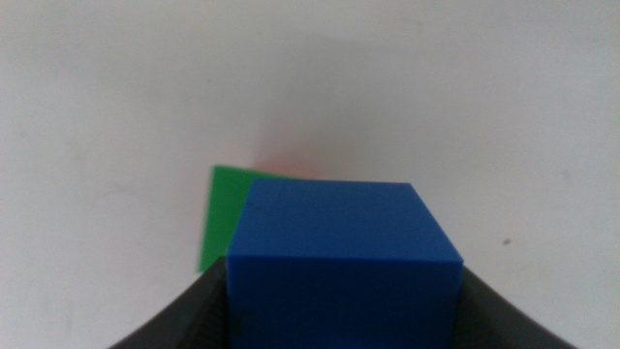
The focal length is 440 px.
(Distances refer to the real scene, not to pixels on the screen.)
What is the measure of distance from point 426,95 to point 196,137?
0.155 meters

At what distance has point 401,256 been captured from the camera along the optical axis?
0.328 ft

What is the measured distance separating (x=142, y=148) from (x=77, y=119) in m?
0.047

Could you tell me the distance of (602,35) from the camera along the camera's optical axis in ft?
0.959

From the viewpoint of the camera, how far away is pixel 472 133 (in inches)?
11.41

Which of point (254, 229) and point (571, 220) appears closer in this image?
point (254, 229)

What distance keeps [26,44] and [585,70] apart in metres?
0.371

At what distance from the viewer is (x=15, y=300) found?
287 millimetres

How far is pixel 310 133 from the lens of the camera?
0.947 feet

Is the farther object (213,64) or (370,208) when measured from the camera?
(213,64)

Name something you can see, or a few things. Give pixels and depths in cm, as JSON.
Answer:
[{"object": "blue cube", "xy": [341, 262], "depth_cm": 9.7}, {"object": "green cube", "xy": [222, 218], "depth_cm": 18.6}]

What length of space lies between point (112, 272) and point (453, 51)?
0.877ft

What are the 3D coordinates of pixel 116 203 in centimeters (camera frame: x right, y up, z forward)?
(-12.2, -1.7, 28.8)

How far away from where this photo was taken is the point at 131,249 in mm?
288

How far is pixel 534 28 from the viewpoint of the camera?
29.2 cm

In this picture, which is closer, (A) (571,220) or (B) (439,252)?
(B) (439,252)

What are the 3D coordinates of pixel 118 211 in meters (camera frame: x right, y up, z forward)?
(-0.121, -0.023, 0.288)

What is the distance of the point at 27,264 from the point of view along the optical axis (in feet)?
0.944
